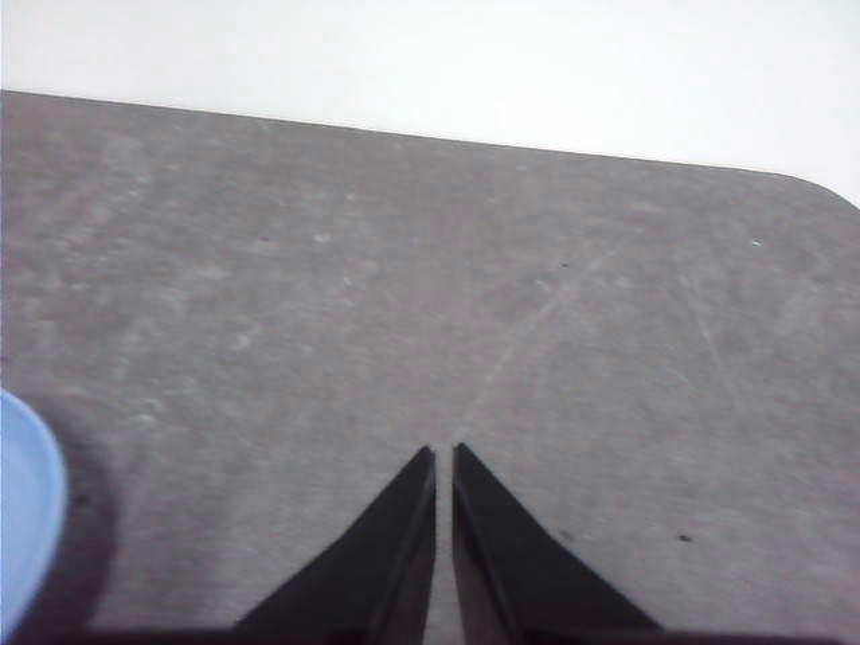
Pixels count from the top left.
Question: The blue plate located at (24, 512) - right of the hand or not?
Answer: no

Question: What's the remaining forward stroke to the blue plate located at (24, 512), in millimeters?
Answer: 82 millimeters

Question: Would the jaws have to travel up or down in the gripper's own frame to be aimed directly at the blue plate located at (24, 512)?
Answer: down

